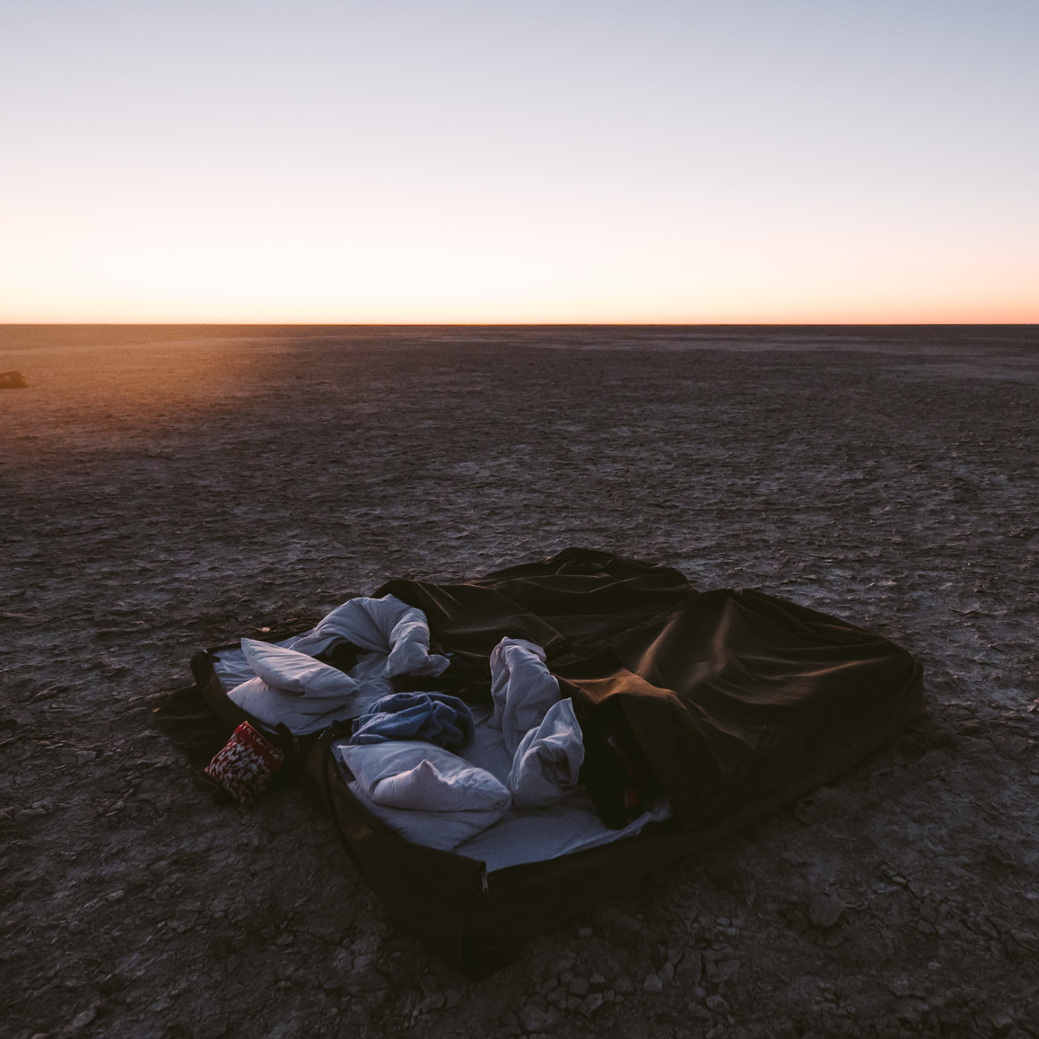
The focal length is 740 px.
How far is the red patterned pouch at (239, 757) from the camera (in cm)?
267.2
